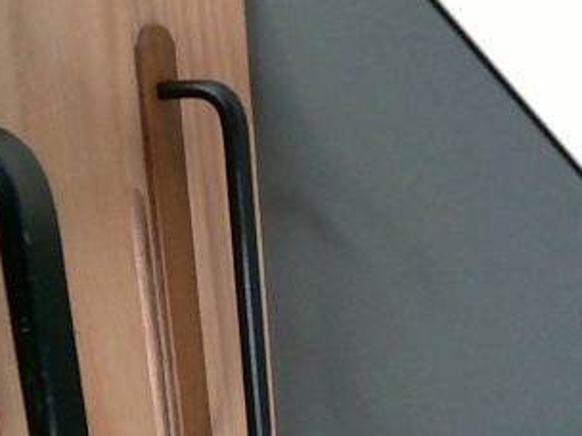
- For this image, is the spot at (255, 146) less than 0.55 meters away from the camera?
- yes
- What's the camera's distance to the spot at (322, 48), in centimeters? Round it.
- 40 centimeters
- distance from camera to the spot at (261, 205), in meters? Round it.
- 0.43 meters
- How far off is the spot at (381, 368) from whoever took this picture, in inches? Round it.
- 17 inches
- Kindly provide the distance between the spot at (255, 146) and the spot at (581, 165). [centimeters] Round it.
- 17 centimeters
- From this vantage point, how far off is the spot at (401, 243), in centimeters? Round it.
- 41 centimeters
